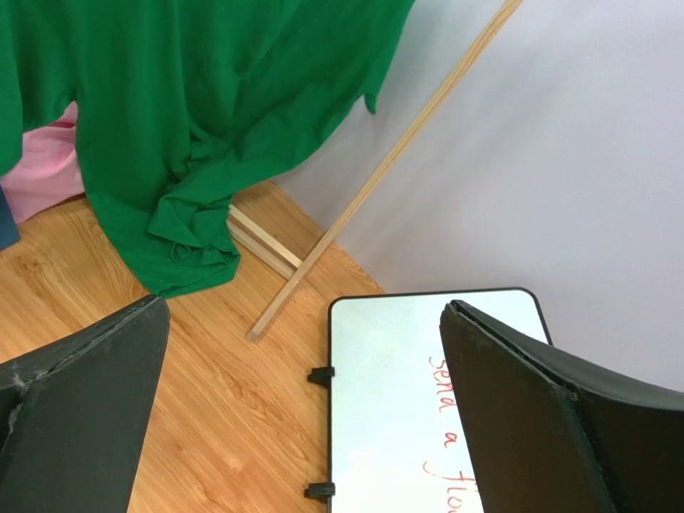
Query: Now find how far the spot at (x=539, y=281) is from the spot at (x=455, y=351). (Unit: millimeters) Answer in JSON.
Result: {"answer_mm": 604}
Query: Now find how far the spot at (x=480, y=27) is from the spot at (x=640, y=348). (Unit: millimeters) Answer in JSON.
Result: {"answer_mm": 481}
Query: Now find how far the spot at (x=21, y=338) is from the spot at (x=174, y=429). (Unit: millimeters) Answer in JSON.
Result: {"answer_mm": 193}
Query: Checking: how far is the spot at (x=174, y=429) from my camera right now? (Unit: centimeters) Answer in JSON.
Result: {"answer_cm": 50.2}
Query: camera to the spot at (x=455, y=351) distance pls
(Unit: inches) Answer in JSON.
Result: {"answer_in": 5.4}
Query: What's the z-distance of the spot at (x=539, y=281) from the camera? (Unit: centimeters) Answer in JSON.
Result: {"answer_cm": 68.7}
